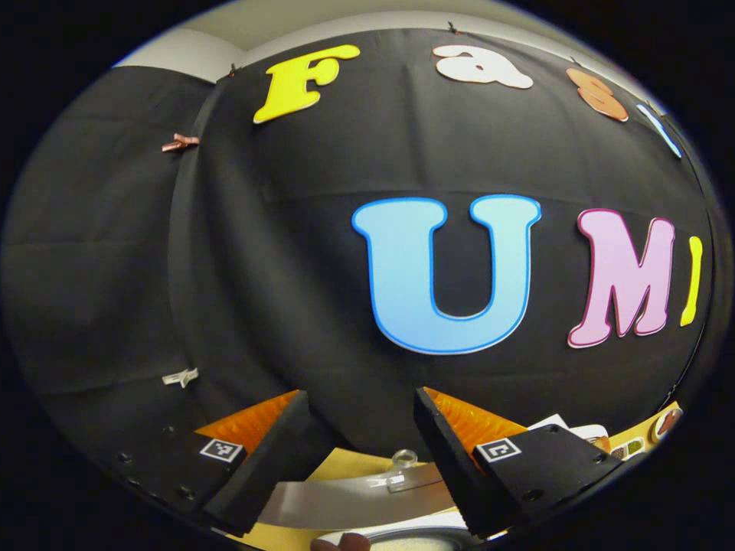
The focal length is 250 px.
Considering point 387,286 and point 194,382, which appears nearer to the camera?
point 387,286

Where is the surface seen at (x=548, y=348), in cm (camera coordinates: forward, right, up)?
(35.5, 34.9, -15.6)

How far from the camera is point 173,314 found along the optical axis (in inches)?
18.83

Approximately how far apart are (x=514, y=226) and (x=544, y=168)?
16.2 cm

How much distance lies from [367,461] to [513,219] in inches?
27.00

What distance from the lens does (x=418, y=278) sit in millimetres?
411

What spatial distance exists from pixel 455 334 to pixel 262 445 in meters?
0.387

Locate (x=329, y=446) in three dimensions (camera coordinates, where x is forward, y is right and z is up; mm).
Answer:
(481, -93, -502)

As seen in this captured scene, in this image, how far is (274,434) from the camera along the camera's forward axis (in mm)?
82

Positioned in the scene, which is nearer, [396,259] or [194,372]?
[396,259]

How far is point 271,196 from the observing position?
0.454 m

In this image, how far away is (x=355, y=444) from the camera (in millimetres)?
463

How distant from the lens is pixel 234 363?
498 mm

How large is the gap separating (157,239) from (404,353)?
0.652 meters

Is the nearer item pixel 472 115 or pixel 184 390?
pixel 472 115

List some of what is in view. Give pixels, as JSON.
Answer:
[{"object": "rice cooker", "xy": [357, 501]}]

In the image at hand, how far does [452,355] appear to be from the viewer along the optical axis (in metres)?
0.407

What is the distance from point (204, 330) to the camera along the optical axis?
503 mm
